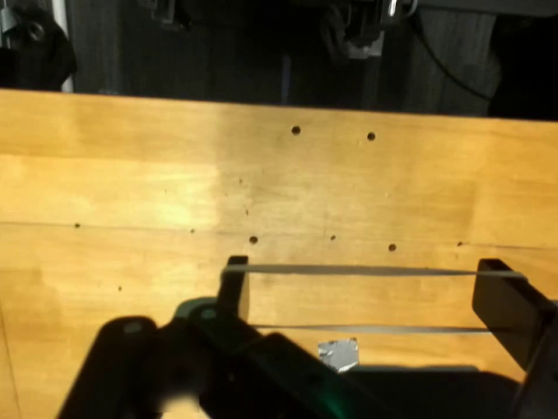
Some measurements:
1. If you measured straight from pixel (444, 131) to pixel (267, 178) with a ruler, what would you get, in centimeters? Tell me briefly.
approx 20.0 centimeters
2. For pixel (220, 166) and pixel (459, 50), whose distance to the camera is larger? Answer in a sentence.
Pixel (459, 50), it's more distant.
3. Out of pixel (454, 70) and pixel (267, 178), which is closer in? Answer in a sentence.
Pixel (267, 178) is closer.
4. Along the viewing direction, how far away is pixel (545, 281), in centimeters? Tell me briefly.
50.8 centimeters from the camera.
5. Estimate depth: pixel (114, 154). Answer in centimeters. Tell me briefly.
Roughly 46.8 centimeters from the viewpoint.
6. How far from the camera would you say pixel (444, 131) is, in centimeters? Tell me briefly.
Approximately 46.2 centimeters.
